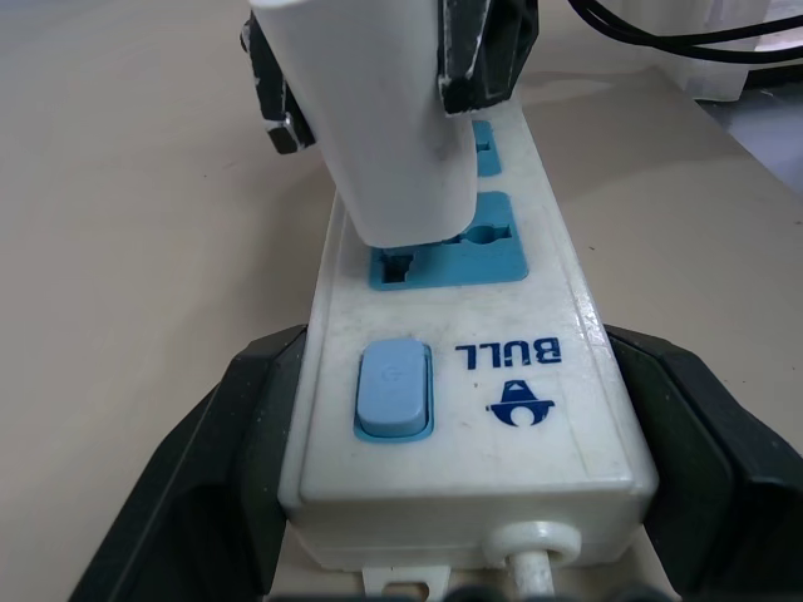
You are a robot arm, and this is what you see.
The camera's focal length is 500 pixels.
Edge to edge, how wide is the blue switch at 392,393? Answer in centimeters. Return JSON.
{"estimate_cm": 1.2}

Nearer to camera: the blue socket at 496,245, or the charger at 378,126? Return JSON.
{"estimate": "charger"}

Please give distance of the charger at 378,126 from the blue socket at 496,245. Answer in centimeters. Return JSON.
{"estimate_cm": 4.6}

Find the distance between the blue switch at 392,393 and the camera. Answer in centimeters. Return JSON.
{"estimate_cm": 8.1}

